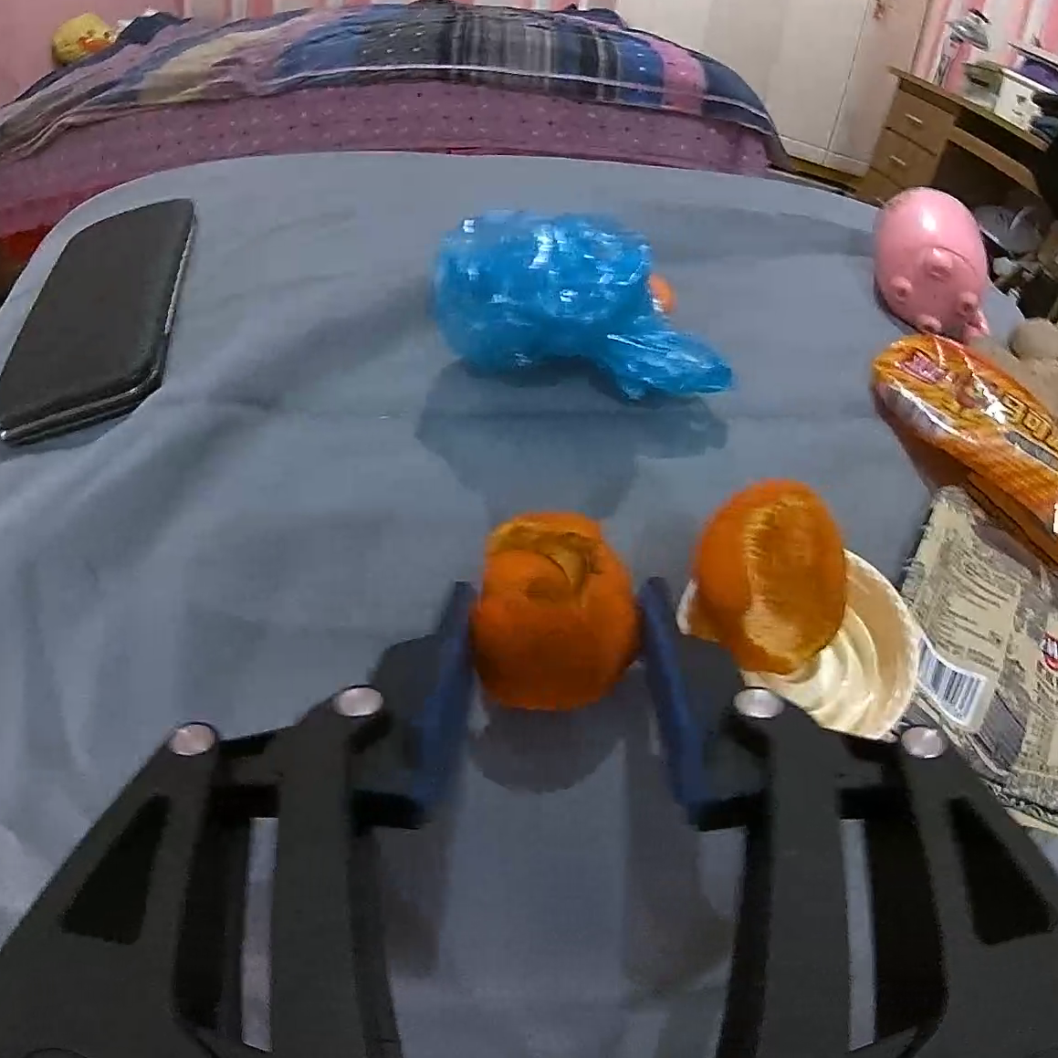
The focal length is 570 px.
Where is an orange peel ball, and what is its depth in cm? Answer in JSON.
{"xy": [549, 636], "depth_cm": 10.1}
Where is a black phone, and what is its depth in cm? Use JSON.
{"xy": [94, 316], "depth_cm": 16.6}
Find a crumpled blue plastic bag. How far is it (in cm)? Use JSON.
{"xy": [558, 299], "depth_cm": 15.3}
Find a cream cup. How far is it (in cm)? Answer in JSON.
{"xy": [866, 665], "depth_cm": 11.5}
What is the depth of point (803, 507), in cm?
11.0
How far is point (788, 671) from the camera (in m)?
0.113
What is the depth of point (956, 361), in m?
0.201
